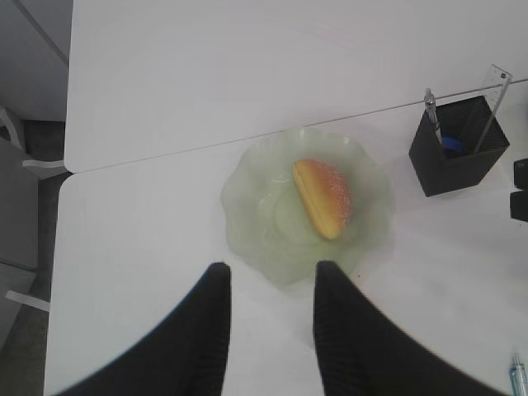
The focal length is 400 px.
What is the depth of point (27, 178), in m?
1.376
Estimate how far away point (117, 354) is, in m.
0.535
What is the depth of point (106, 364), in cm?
53.2
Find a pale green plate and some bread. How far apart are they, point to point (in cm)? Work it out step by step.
Pale green plate: at (272, 233), depth ≈ 56.0 cm
Bread: at (322, 186), depth ≈ 52.0 cm
Difference in the image plane ≈ 9.1 cm
Depth difference = 56.0 − 52.0 = 4.0 cm
Straight-line distance = √(difference in the image plane² + depth difference²) = √(9.1² + 4.0²) = 9.9 cm
